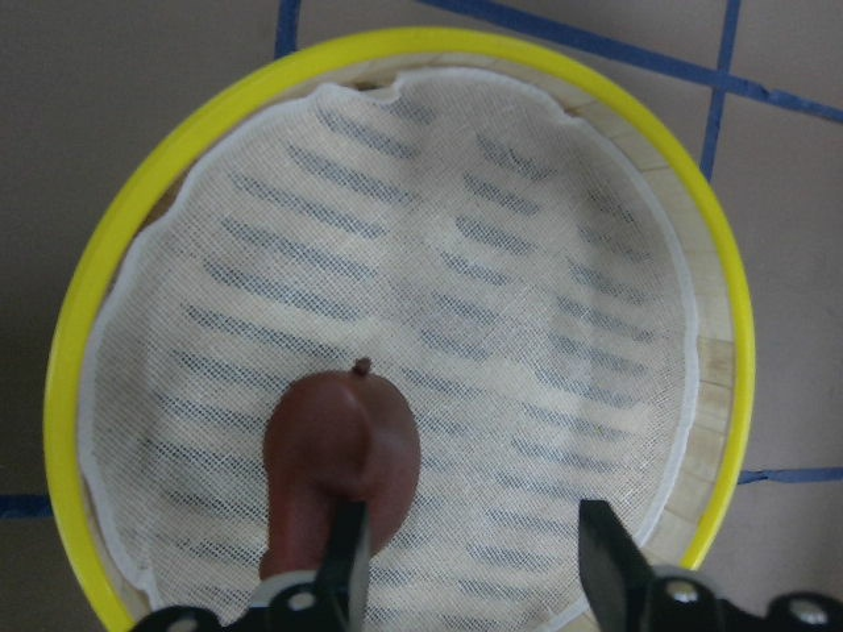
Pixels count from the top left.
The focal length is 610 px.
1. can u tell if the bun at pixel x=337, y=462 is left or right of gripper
I'd say left.
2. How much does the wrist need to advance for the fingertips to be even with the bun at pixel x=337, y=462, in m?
0.007 m.
